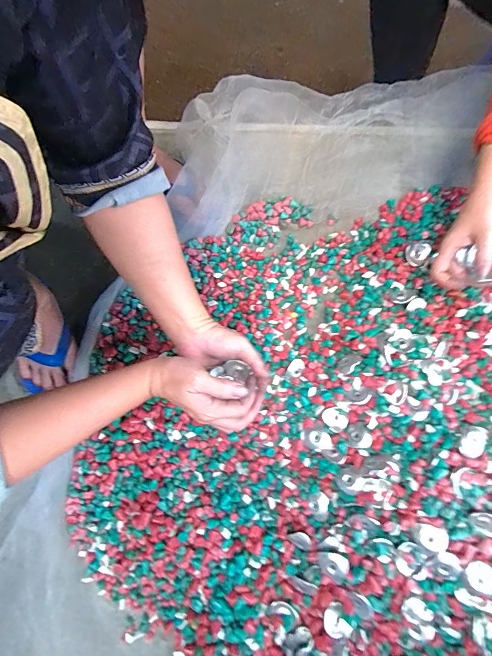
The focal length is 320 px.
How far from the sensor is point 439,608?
1.299 ft

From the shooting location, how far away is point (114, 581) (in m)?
0.471

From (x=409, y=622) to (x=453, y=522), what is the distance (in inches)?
5.50

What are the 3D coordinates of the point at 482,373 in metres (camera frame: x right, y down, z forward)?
(0.361, 0.069, 0.496)

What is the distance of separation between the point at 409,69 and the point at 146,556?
0.849 metres

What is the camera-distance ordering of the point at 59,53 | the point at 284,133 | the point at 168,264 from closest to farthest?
the point at 59,53 → the point at 168,264 → the point at 284,133

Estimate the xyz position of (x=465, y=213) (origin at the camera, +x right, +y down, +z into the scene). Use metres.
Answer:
(0.284, -0.148, 0.419)

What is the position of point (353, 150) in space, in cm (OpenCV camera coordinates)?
(18.0, -29.8, 54.4)

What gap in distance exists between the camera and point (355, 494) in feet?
1.413

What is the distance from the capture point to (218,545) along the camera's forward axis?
0.455m

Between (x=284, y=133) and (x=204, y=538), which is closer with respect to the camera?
(x=204, y=538)

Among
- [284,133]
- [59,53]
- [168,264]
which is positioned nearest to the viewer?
[59,53]

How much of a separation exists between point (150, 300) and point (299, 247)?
29.2 cm

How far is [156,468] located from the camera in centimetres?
47.5

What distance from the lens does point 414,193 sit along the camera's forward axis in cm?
55.5

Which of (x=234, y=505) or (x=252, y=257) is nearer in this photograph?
(x=234, y=505)

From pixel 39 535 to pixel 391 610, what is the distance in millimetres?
493

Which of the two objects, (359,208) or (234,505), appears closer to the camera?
(234,505)

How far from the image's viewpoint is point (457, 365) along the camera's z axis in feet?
1.627

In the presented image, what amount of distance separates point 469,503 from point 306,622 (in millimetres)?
262

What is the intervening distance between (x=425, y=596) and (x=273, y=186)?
2.091 ft

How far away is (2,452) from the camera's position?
11.38 inches

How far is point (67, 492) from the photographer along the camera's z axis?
484 mm
